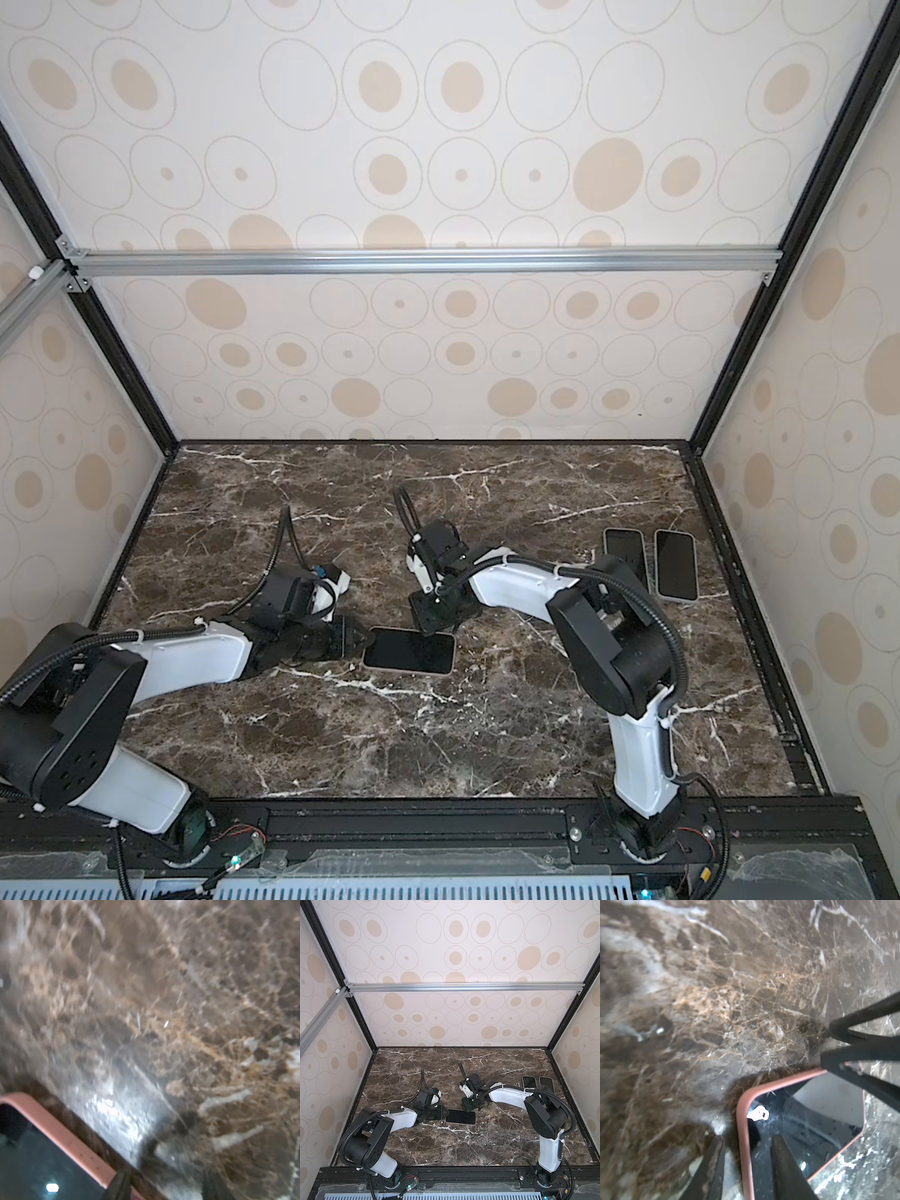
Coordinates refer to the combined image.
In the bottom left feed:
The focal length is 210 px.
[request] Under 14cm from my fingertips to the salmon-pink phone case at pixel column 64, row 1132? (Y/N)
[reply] Y
